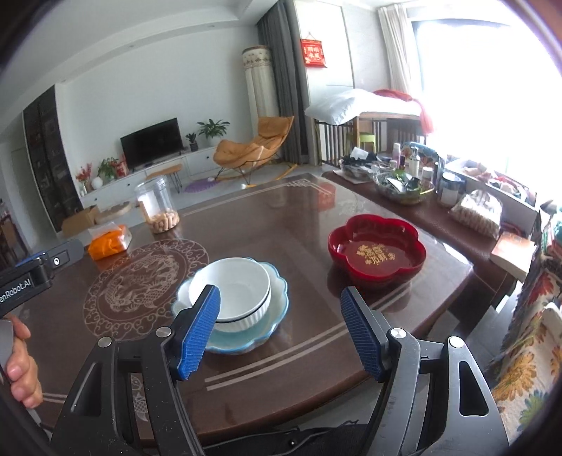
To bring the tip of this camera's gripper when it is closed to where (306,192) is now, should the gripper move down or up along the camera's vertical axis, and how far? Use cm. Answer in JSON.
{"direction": "up", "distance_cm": 17.0}

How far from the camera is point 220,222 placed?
0.606 meters

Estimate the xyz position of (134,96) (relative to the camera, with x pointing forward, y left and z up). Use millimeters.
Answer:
(2065, 1974, 1874)

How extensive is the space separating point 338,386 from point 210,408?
16.4cm

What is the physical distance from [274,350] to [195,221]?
19.02 inches

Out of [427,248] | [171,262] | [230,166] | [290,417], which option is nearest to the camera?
[290,417]

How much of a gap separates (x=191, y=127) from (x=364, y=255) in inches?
117.59

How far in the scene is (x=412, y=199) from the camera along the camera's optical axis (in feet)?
2.101

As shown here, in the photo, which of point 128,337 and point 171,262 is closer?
point 128,337

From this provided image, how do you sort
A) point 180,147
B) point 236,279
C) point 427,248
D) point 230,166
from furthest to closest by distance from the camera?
point 180,147 > point 230,166 > point 427,248 > point 236,279

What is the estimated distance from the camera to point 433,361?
0.186 ft

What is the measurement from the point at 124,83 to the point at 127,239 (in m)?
2.999

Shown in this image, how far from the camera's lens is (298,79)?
83.85 inches

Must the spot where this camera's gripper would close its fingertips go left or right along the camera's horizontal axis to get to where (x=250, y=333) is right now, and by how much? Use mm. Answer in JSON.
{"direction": "left", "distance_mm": 34}

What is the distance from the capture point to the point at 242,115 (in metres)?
2.784

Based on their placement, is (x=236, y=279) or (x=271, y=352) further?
(x=236, y=279)

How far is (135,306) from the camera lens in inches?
13.99

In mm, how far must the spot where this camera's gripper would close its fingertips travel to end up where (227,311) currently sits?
162

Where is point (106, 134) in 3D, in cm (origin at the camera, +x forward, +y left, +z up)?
(210.2, 241.4, 138.1)

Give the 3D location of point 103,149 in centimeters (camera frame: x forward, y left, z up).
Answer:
(217.2, 247.1, 117.8)

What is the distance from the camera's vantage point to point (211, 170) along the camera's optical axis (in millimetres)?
2815

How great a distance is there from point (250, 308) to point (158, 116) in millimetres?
3120

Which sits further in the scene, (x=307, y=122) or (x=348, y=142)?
(x=307, y=122)

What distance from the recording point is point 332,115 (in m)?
1.602

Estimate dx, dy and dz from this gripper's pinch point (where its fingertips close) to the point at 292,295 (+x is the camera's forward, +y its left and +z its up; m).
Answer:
(0.222, -0.023, -0.071)

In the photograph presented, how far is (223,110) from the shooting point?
104.49 inches

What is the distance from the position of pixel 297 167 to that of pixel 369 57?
81.79 inches
